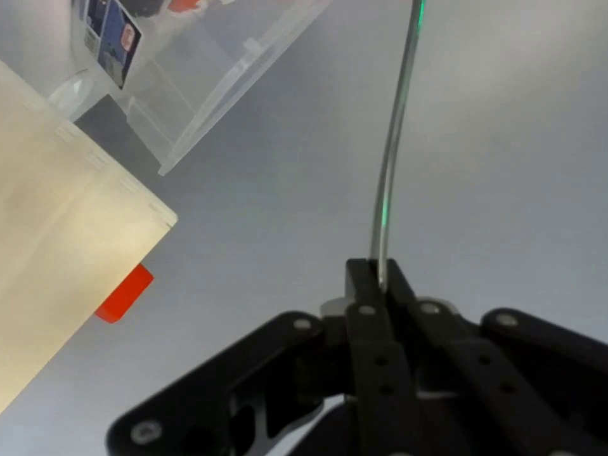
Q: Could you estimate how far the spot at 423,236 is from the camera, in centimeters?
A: 65.2 centimeters from the camera.
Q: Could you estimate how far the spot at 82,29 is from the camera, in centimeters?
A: 30.8 centimeters from the camera.
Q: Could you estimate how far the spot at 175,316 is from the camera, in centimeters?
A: 52.1 centimeters from the camera.
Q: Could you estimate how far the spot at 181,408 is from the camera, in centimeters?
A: 9.0 centimeters from the camera.
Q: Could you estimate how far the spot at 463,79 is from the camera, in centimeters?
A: 69.0 centimeters from the camera.
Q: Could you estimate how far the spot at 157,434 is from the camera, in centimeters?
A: 8.3 centimeters from the camera.
